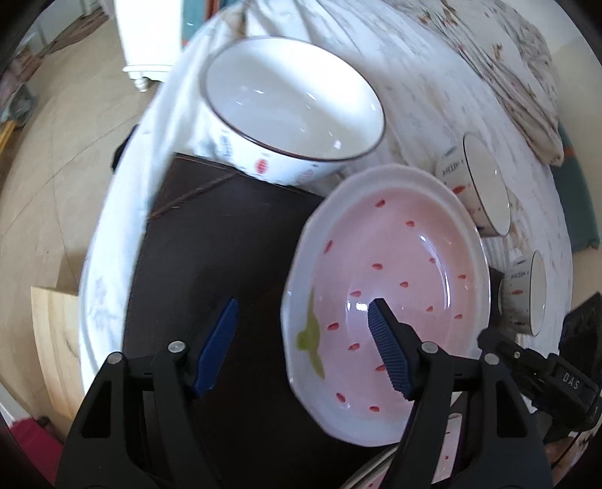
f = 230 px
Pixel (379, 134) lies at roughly 0.120 m from the camera.
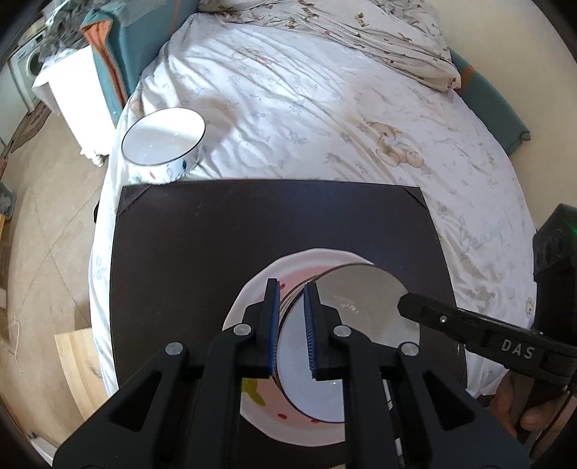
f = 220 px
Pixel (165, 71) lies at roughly 0.318 m from the camera.
